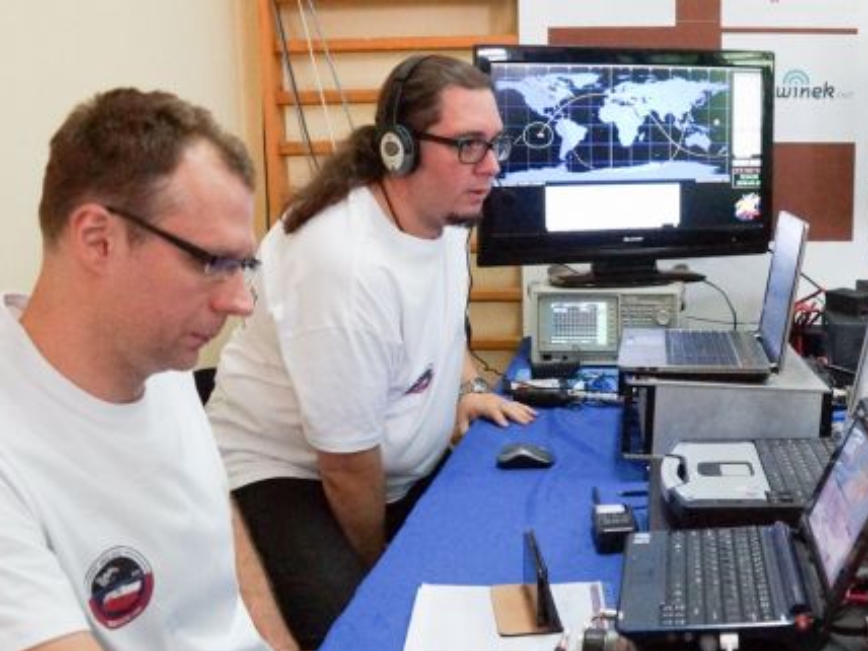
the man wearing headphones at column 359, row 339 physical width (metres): 0.41
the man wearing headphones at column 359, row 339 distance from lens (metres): 2.12
